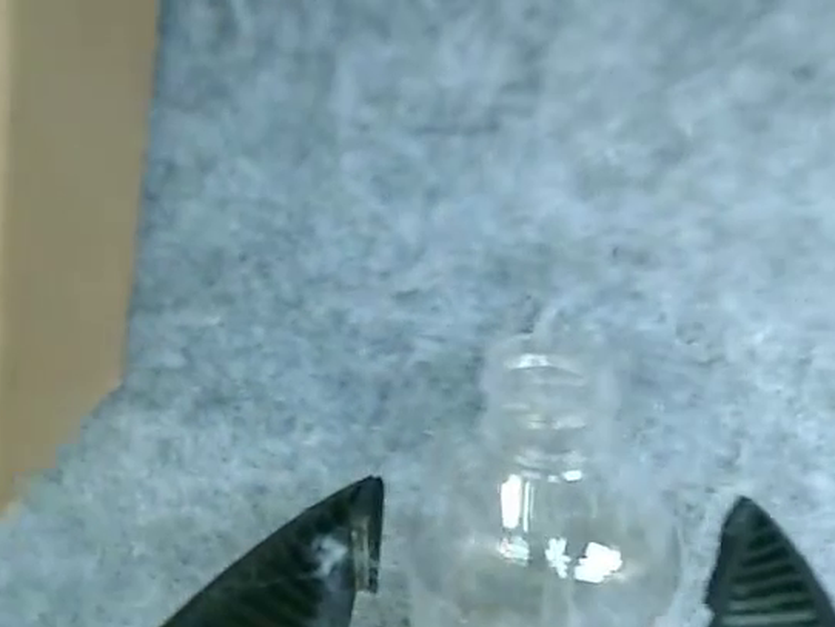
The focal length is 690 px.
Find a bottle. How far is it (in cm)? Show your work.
Position in the image: (543, 578)
Edge pixels: (413, 536), (677, 536)
Span in the image = 677 - 413 = 264 px
True span ≈ 5.0 cm
Depth = focal length × true span / span in the image = 690 × 5.0 / 264 = 13.1 cm
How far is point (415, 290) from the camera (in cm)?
11.3
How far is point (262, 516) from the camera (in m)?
0.132
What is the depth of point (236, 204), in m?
0.108
